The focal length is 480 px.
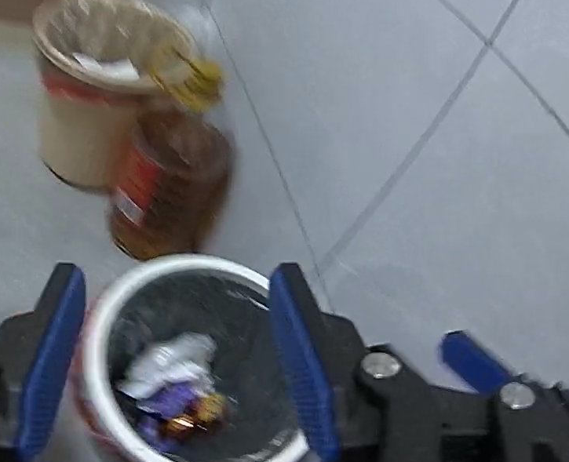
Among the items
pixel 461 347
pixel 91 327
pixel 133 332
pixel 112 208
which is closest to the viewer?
pixel 461 347

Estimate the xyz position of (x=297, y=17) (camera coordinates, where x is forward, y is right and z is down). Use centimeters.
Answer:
(56.5, 2.3, -26.5)

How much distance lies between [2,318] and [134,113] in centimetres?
37.1

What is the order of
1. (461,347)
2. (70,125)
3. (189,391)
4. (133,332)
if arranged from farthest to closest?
(70,125), (189,391), (133,332), (461,347)

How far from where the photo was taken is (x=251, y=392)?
57.9 centimetres

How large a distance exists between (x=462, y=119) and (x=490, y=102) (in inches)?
1.23

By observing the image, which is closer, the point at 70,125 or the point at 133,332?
the point at 133,332

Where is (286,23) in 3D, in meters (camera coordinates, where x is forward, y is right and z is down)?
(0.589, 0.009, -0.268)

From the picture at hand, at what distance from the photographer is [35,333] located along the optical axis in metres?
0.083

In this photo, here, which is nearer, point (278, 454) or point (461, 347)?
point (461, 347)

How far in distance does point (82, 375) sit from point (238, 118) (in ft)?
1.492

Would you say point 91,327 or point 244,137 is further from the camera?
point 244,137

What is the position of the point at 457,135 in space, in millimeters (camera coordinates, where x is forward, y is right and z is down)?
(367, 142, -71)

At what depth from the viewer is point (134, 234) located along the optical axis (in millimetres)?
750

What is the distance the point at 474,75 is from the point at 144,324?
41.7 centimetres

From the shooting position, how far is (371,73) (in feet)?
1.485

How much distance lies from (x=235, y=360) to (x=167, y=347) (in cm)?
8.7

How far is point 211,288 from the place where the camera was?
53.6cm

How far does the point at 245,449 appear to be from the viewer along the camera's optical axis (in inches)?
19.06

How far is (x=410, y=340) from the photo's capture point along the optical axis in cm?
41.0

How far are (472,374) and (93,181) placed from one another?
0.738 metres

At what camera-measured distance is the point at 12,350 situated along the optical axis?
3.06 inches

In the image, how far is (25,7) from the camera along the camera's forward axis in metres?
0.863
